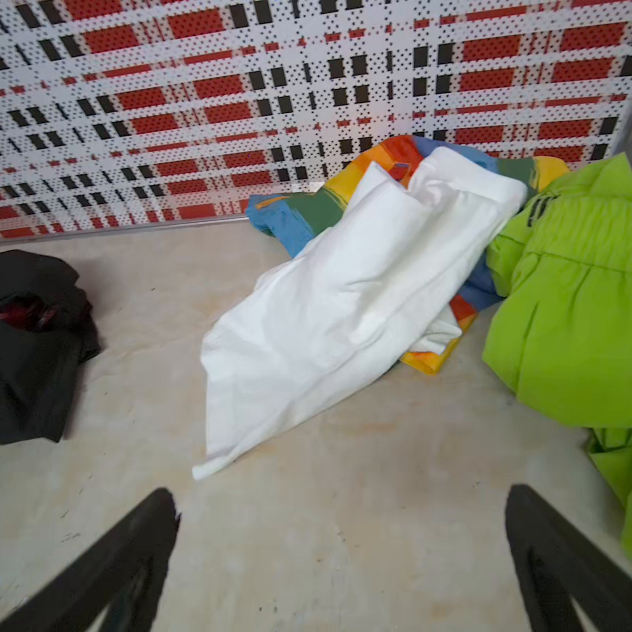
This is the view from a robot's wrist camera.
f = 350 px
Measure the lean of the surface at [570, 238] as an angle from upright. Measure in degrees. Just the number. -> 49
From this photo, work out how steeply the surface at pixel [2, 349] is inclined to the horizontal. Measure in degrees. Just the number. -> 31
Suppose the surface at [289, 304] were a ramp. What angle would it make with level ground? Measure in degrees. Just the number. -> 46
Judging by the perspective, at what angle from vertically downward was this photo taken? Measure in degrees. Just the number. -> 42
